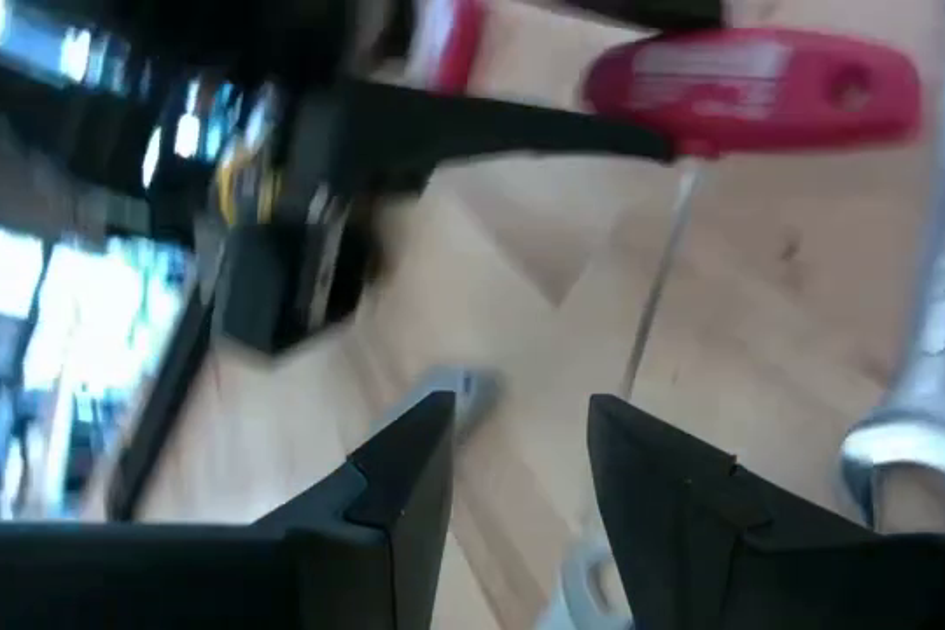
my fingertips and the wrench near 919,431: how far apart, in centimetres?
about 8.2 cm

my fingertips and the red handle near 749,90: how far apart, in centimetres?
about 8.8 cm

